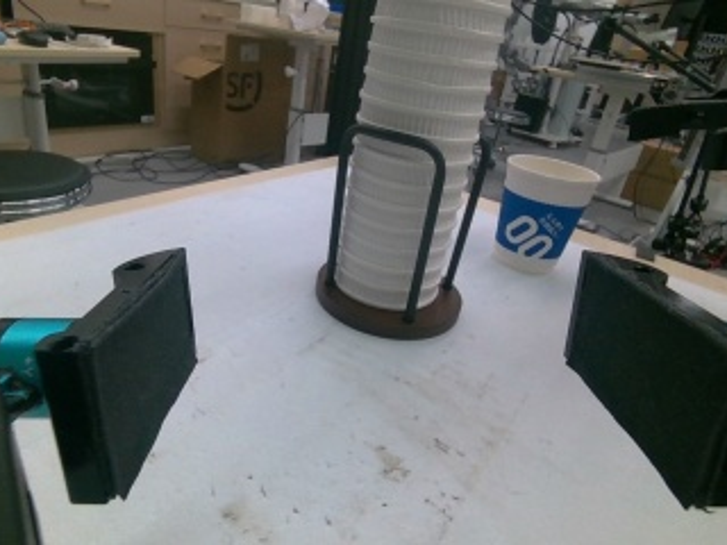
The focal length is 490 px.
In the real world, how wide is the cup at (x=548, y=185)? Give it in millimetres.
64 millimetres
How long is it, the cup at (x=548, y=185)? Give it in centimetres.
10.6 centimetres
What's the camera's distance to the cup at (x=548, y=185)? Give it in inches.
15.9 inches
